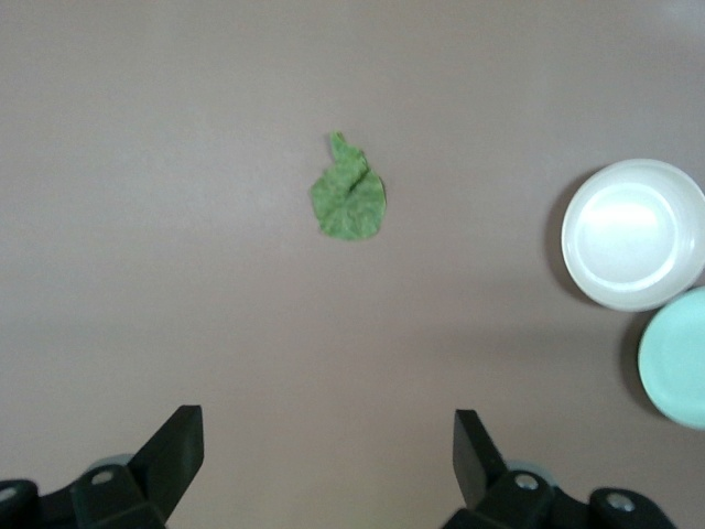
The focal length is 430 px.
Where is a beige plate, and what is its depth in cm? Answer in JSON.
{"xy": [633, 234], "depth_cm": 57.9}
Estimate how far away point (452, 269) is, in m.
0.604
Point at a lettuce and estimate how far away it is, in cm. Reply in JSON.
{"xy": [349, 198], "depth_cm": 59.4}
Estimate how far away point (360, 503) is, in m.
0.647
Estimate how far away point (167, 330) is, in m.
0.630
